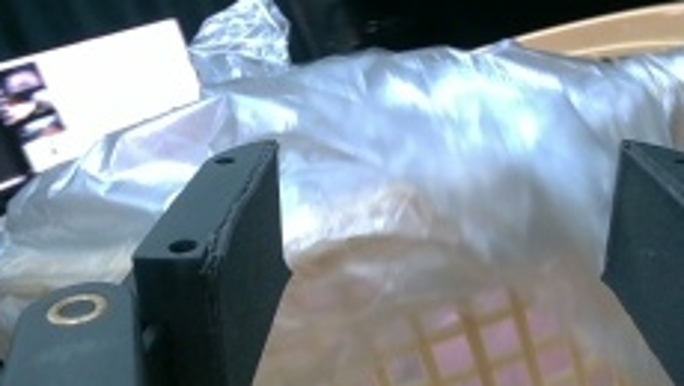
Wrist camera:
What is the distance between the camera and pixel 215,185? 10.0 centimeters
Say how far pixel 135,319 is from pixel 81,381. 1.1 centimeters
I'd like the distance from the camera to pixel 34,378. 6.6 centimeters
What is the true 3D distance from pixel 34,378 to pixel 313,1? 174.3 centimeters
